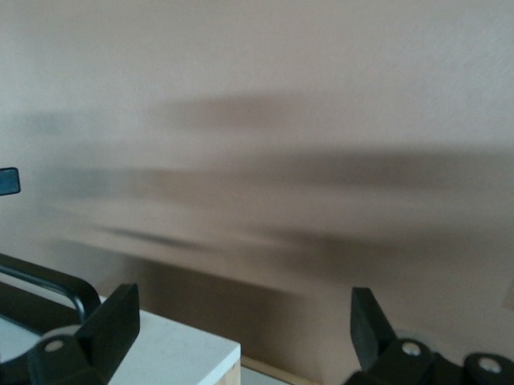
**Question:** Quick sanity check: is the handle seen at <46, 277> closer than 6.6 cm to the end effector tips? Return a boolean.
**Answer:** False

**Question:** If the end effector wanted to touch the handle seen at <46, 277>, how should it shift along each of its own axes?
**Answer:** 13.9 cm left, then 2.6 cm down, then 7.4 cm forward

